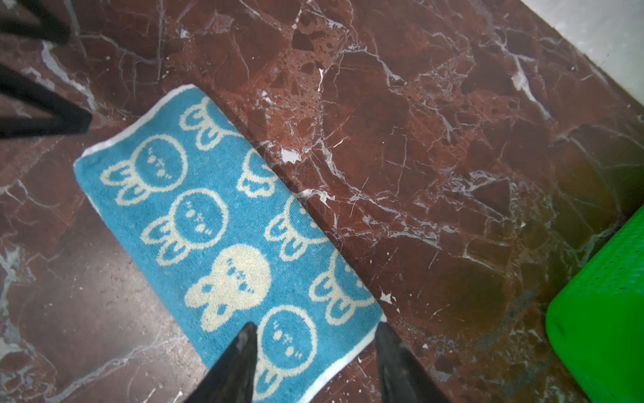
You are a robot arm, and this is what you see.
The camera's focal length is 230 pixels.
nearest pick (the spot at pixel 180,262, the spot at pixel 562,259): The spot at pixel 180,262
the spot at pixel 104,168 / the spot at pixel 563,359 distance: 43 centimeters
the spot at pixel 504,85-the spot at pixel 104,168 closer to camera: The spot at pixel 104,168
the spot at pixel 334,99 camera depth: 25 centimeters
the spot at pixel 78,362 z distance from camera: 18 centimeters
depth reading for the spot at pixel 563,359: 20 centimeters
